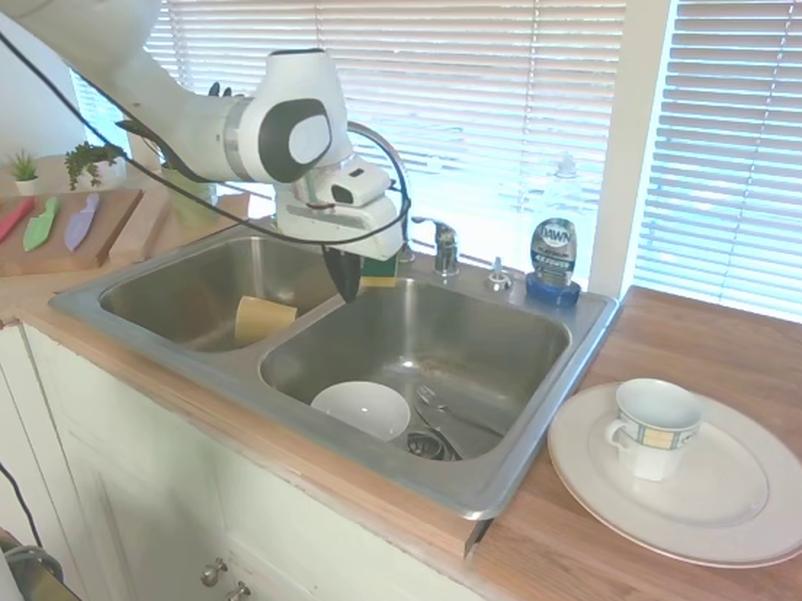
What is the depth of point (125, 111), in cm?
57.3
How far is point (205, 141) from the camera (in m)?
0.606
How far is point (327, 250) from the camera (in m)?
0.786
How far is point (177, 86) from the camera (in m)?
0.607
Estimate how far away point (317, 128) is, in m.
0.611
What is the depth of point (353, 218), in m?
0.709
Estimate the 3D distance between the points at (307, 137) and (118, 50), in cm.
21.0
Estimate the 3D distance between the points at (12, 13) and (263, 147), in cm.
23.0
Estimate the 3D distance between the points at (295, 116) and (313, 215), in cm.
19.6
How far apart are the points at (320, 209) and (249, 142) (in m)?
0.163
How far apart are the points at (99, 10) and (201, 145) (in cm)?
21.8
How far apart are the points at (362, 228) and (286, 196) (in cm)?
13.2
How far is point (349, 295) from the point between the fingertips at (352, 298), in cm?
2.1
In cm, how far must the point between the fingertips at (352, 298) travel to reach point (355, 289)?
2.2
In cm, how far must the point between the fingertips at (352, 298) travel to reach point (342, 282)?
3.5
